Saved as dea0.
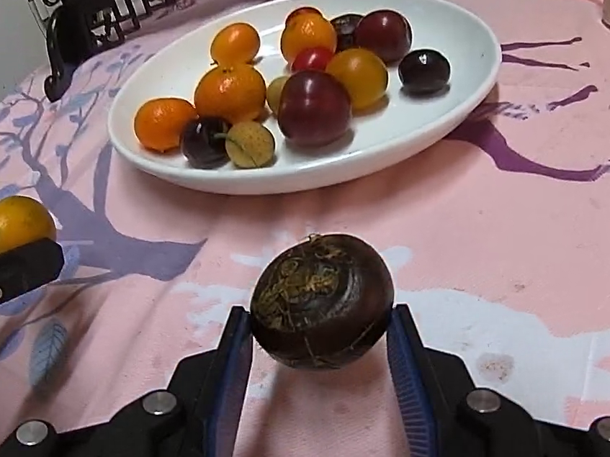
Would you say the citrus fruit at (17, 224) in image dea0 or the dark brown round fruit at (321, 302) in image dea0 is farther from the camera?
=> Comparing how far the citrus fruit at (17, 224) in image dea0 and the dark brown round fruit at (321, 302) in image dea0 are from the camera, the farther is the citrus fruit.
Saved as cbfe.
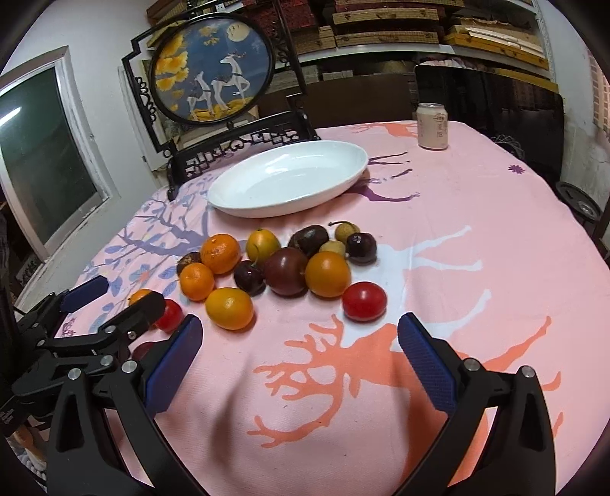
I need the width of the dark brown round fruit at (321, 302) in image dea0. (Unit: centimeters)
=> The dark brown round fruit at (321, 302) in image dea0 is roughly 4.0 cm across.
